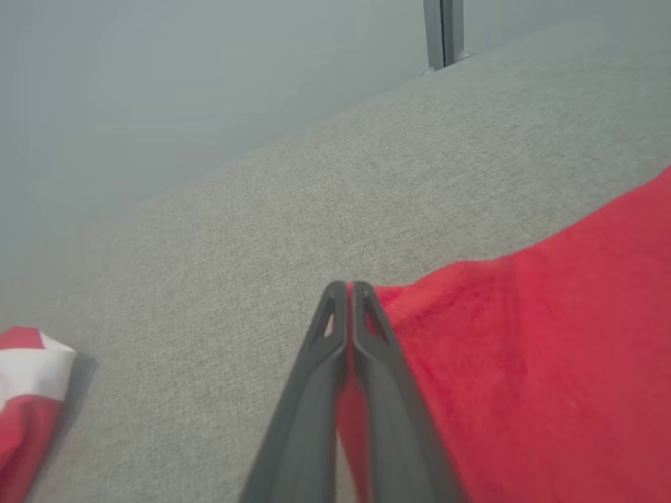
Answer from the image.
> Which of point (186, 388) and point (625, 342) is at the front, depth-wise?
point (625, 342)
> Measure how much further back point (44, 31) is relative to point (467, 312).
approximately 27.6 centimetres
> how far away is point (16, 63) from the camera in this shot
approximately 41.7 centimetres
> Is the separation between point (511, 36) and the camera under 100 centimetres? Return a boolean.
true
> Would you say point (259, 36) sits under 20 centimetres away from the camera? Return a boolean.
false
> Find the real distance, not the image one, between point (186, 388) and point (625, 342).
approximately 16.7 centimetres
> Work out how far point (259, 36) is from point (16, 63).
approximately 30.0 centimetres
